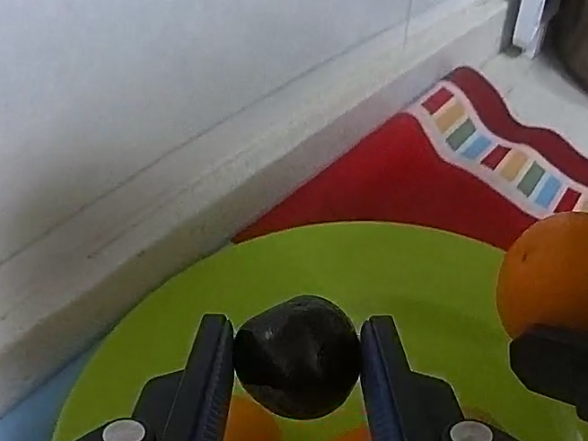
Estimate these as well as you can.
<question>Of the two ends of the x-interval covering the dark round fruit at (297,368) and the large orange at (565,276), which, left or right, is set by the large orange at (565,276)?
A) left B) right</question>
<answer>B</answer>
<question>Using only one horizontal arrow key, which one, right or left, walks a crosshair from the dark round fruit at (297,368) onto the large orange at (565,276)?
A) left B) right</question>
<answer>B</answer>
